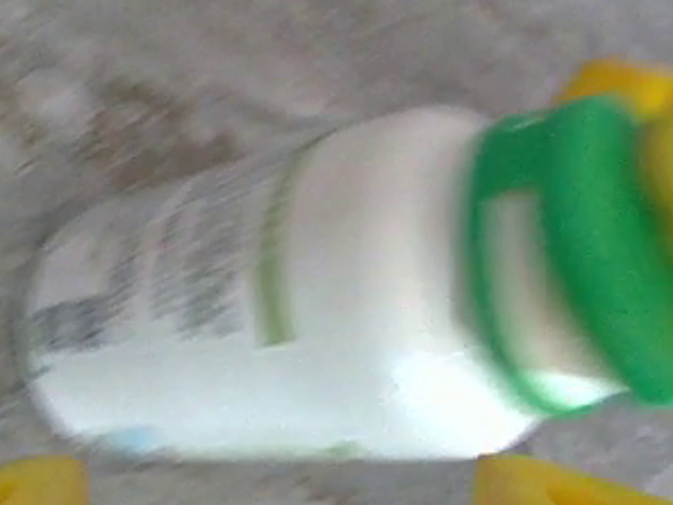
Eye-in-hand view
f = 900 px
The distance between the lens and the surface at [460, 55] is 314 mm.
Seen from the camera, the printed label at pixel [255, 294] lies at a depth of 124 mm.
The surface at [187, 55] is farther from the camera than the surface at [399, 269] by 97 mm.
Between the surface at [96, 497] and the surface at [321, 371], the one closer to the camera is the surface at [321, 371].
